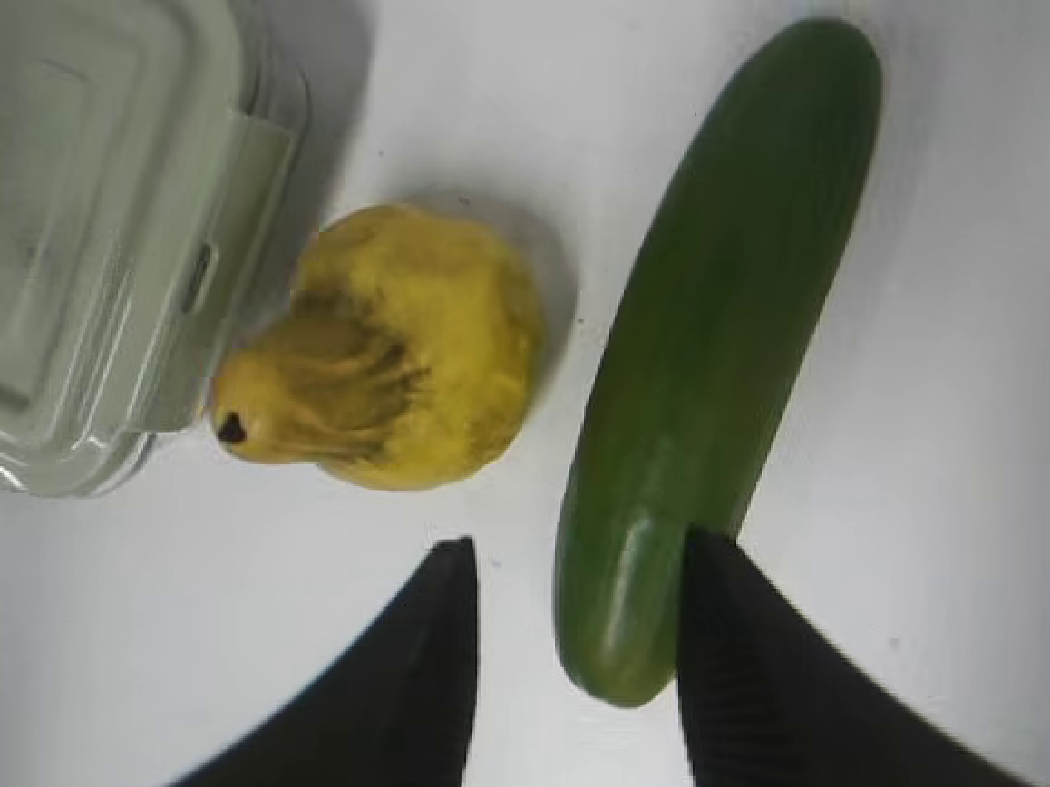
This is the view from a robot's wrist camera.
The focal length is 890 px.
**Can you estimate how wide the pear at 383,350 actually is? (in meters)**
It measures about 0.065 m.

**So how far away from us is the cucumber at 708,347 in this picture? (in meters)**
Around 0.210 m.

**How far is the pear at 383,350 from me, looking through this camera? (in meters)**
It's roughly 0.199 m from the lens.

